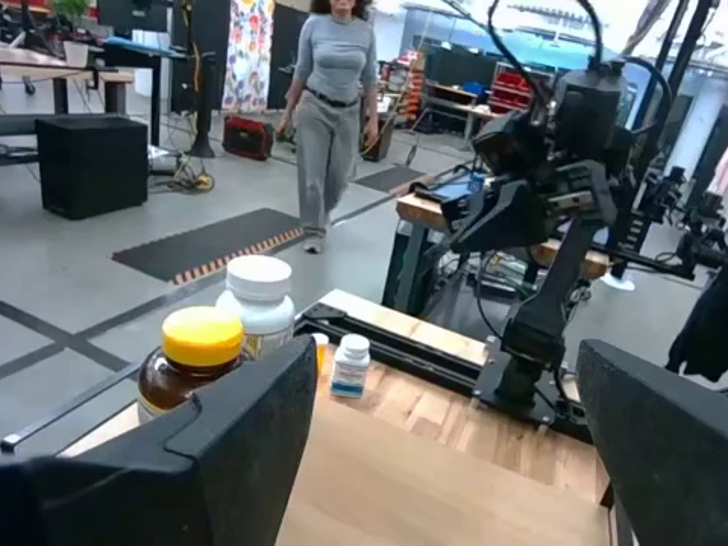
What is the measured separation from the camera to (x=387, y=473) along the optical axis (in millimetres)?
405

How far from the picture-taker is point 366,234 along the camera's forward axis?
12.995 ft

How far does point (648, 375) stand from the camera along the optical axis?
0.262 ft

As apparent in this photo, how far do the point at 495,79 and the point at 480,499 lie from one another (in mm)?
5509

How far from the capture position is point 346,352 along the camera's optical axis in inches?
27.55

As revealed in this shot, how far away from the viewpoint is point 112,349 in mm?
2139

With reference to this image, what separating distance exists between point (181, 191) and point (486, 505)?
4.17 meters

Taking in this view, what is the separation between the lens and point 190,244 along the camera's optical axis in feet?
10.64

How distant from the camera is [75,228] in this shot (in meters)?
3.15

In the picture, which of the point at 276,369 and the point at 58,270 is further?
the point at 58,270

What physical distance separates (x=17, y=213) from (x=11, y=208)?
9.0cm

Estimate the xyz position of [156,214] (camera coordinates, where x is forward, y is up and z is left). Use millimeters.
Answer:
(3611, 411, 1446)

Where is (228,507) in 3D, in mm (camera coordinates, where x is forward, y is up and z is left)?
(67, -31, 18)

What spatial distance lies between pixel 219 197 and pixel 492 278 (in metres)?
2.48

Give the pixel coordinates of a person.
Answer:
(328, 91)

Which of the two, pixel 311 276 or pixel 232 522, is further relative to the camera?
pixel 311 276

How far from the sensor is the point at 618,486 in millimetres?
85

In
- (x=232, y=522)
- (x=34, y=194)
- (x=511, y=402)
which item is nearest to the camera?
(x=232, y=522)
